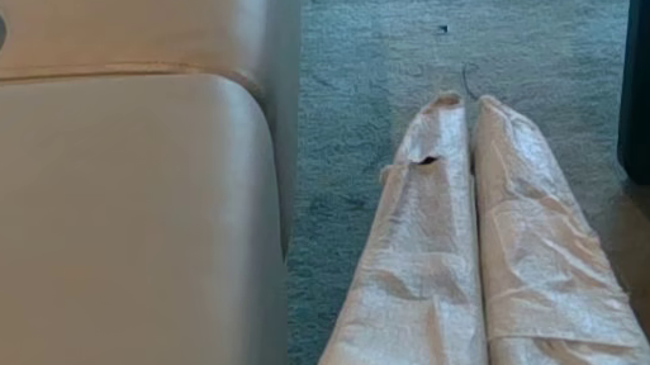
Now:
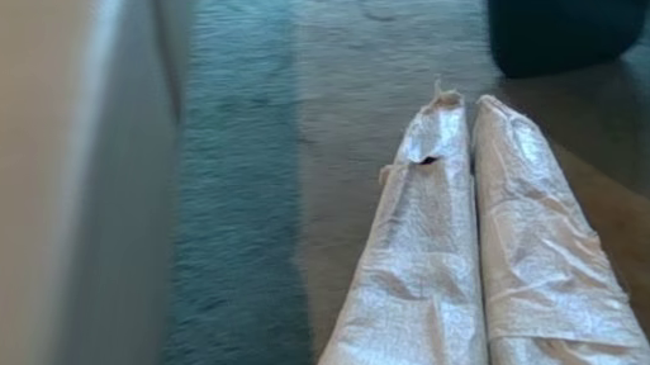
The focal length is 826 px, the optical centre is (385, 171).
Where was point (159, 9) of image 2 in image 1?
[276, 160]
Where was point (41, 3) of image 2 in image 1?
[151, 205]
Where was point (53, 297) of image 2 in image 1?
out of view
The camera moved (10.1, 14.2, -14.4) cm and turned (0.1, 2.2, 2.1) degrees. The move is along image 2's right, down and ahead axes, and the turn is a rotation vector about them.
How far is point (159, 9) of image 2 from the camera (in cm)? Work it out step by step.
Same point in image 1: (276, 160)
Lens distortion: small
Corrected for the turn = (276, 160) rotated by (-0.1, -2.2, -2.1) degrees = (243, 166)
Parallax in y = 166 − 9 = 157 px
Pixels from centre = 166 − 171 = -5 px
Depth = (focal length × move down − pixels from centre × move ahead) ÷ parallax = (826 × 14.2 − (-5) × (-14.4)) ÷ 157 = (11729.2 − 72) ÷ 157 = 11657.2 ÷ 157 = 74.2 cm
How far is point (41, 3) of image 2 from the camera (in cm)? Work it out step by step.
Same point in image 1: (151, 205)
Lens distortion: small
Corrected for the turn = (151, 205) rotated by (-0.1, -2.2, -2.1) degrees = (118, 216)
Parallax in y = 216 − 3 = 213 px
Pixels from centre = 216 − 171 = 45 px
Depth = (focal length × move down − pixels from centre × move ahead) ÷ parallax = (826 × 14.2 − 45 × (-14.4)) ÷ 213 = (11729.2 − (-648)) ÷ 213 = 12377.2 ÷ 213 = 58.1 cm
